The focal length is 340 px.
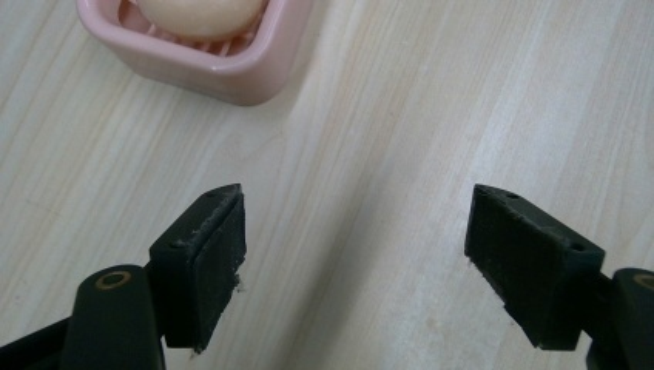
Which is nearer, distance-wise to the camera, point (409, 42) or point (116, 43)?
point (116, 43)

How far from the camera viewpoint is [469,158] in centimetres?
15.9

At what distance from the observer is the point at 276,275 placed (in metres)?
0.15

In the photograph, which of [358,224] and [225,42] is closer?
[225,42]

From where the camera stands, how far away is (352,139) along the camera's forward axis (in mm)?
161

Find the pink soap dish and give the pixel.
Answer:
(202, 48)

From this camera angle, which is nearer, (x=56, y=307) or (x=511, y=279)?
(x=511, y=279)

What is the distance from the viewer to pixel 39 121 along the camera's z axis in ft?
0.53

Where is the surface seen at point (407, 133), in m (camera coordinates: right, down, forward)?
(0.039, -0.025, 0.161)

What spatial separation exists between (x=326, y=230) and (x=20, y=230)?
14.5 cm

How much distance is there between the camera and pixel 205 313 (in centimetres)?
7.3

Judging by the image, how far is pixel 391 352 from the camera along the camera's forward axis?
152 millimetres

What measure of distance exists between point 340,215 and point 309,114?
5.0cm

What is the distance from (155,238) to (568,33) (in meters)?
0.23

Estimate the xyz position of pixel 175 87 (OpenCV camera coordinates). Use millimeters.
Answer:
(-75, -48, 164)

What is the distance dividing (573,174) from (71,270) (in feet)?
0.79

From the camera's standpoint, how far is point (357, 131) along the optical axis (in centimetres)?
16.1

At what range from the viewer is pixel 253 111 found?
16.2 centimetres
